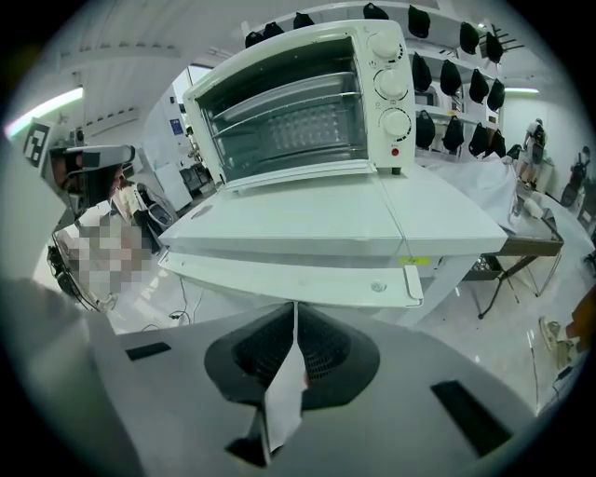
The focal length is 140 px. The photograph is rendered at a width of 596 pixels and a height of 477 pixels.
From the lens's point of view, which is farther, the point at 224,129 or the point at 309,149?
the point at 309,149

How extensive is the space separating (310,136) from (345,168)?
10.70 inches

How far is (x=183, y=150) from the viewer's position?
278.0cm

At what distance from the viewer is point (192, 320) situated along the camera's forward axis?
0.907m

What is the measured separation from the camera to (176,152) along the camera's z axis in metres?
2.593

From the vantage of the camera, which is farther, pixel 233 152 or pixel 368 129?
pixel 233 152

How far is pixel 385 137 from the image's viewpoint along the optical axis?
6.83 inches

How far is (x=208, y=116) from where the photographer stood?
22.8 centimetres

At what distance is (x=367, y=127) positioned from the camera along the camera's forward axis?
177 millimetres

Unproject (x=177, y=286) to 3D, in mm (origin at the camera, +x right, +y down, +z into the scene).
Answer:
(-1305, 548, 1203)

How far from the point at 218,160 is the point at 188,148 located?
14.509ft

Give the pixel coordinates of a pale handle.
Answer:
(290, 275)

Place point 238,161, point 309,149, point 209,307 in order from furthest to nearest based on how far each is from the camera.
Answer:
point 209,307
point 309,149
point 238,161

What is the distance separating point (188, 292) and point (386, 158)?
65.21 inches

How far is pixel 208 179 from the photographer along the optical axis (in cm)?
352.3

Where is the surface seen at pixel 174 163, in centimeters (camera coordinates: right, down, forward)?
(-306.2, -180.1, 260.0)

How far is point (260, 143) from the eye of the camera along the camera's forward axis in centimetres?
42.1

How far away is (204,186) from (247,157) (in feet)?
12.609
